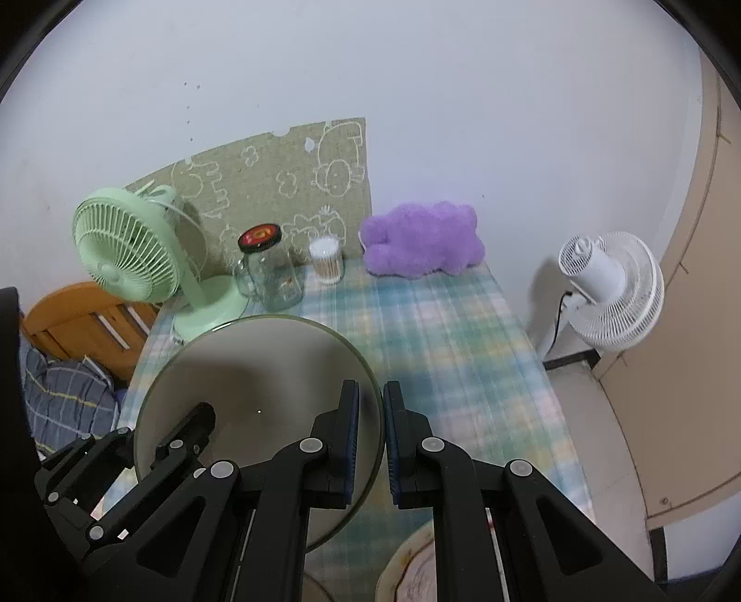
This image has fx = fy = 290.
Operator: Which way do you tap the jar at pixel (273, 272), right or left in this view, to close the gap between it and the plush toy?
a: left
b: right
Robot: b
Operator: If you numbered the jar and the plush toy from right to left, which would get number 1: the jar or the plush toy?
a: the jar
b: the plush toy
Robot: b
